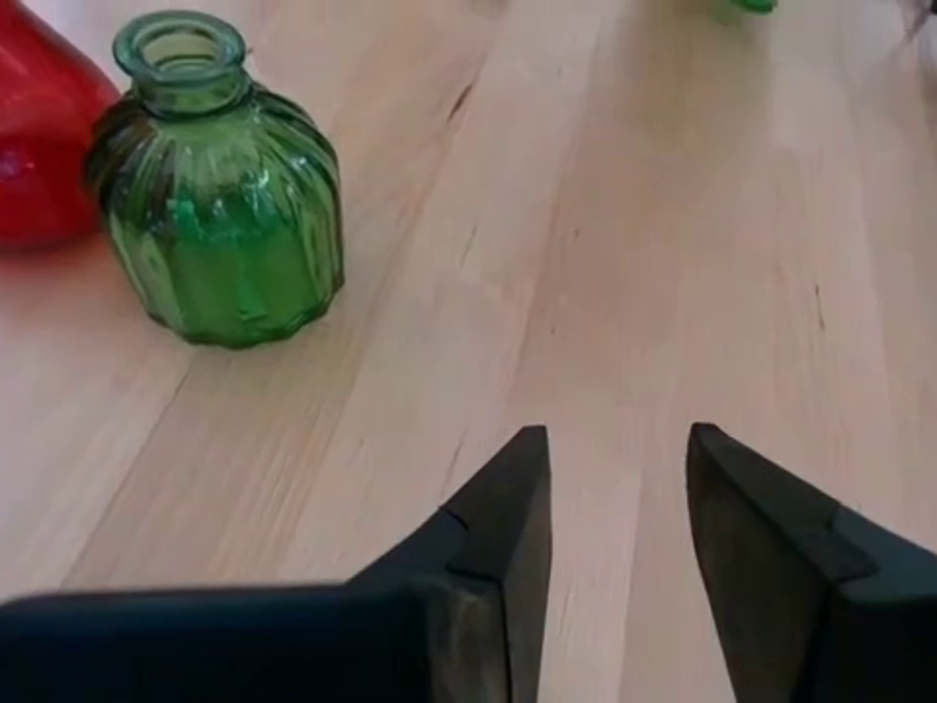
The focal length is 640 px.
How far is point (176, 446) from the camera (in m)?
0.173
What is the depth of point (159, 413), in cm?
17.7
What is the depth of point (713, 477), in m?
0.089
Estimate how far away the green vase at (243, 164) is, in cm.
16.0
